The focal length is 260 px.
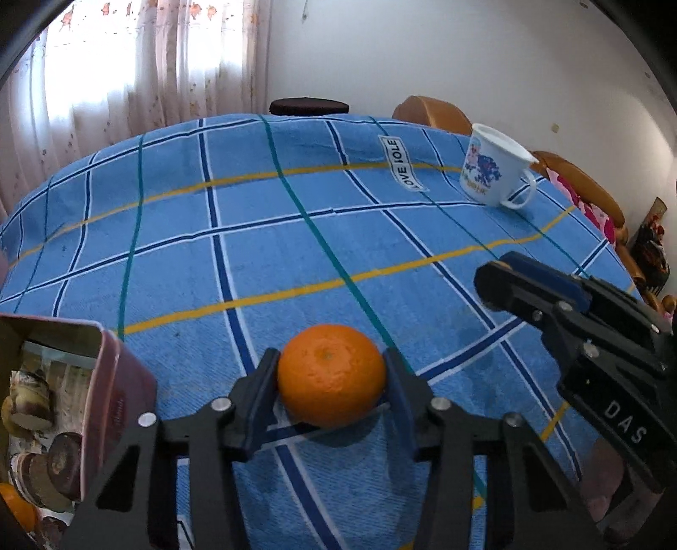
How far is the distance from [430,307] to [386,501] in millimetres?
121

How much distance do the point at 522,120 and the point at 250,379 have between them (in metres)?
2.864

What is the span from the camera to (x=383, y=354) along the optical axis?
11.4 cm

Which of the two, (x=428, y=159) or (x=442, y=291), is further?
(x=428, y=159)

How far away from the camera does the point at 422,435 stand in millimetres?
66

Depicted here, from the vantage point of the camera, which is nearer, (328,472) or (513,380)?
(328,472)

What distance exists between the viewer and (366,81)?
66.00 inches

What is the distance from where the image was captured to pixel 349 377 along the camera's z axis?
0.093 meters

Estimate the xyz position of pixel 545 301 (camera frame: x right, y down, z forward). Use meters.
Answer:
(0.087, 0.005, 0.078)

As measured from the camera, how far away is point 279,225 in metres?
0.203

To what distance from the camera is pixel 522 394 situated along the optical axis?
0.122m

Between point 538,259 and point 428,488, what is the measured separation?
11.65 inches

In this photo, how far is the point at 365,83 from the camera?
169.8 centimetres

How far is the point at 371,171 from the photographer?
285 millimetres

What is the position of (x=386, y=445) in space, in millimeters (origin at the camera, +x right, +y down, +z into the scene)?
(27, 75, 106)

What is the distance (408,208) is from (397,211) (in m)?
0.017

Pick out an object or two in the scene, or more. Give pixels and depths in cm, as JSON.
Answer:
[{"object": "pink tin", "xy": [121, 398], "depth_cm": 7.5}, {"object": "orange", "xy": [331, 375], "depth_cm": 9.3}]

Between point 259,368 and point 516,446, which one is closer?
point 516,446
